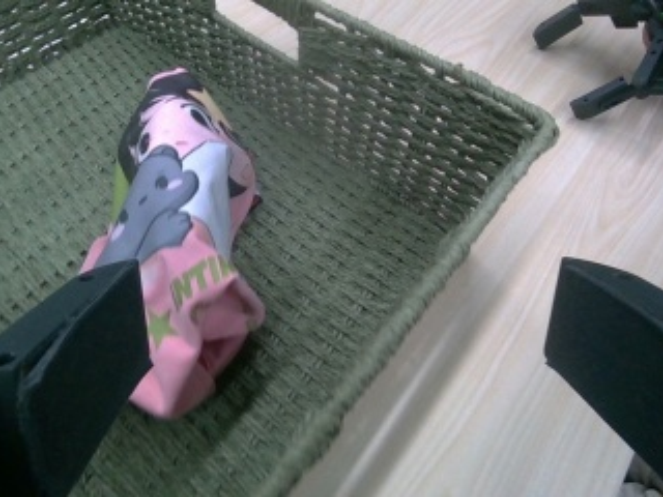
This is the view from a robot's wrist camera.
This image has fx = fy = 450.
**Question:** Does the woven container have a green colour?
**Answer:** Yes, the woven container is green.

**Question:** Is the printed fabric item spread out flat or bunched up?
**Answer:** Bunched up

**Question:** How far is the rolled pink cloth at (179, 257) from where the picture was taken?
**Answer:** About 7.1 in

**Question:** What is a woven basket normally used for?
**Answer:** It is normally used for holding, storing or carrying items.

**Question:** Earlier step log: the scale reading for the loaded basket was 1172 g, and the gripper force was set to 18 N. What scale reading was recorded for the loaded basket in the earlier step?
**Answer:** 1172 g

